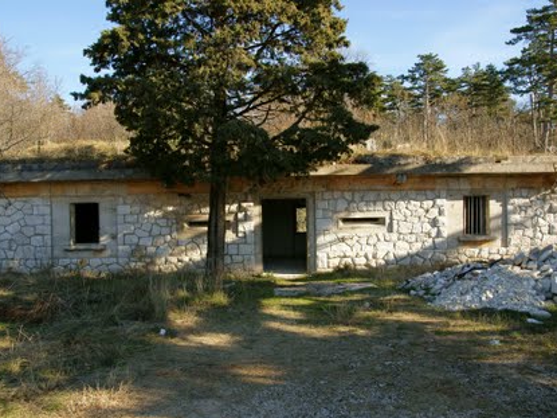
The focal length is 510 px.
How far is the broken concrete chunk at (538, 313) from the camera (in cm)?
703.9
